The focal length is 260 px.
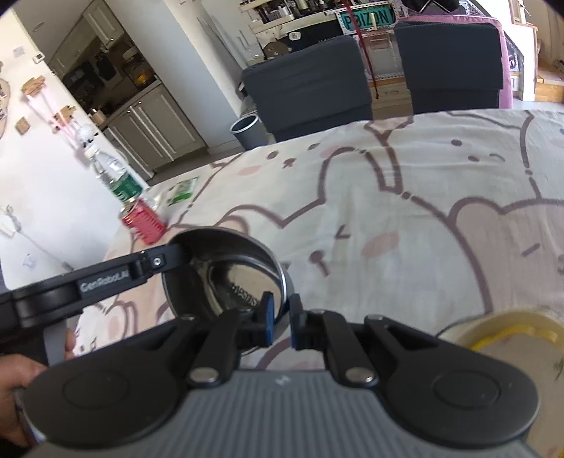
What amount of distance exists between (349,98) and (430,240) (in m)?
0.66

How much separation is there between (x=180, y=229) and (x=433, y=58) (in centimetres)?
89.7

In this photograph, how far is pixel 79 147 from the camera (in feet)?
2.77

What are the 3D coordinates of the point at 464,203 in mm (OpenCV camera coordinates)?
(234, -45, 275)

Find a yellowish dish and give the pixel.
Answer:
(508, 334)

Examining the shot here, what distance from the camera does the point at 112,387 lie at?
0.04 m

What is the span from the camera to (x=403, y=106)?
5.255 feet

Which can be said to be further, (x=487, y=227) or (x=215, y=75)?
(x=215, y=75)

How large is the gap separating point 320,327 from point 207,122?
7.633 feet

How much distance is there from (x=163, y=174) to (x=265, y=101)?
2.18 m

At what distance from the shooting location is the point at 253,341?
91mm

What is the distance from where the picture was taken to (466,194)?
28.1 cm

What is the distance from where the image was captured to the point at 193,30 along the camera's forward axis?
1456 millimetres

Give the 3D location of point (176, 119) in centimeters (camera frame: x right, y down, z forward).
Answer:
(-96.2, -109.4, 209.0)

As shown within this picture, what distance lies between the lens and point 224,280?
0.20 metres

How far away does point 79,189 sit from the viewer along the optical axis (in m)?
0.85

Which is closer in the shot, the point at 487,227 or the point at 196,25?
the point at 487,227

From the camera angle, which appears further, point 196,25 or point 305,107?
point 196,25
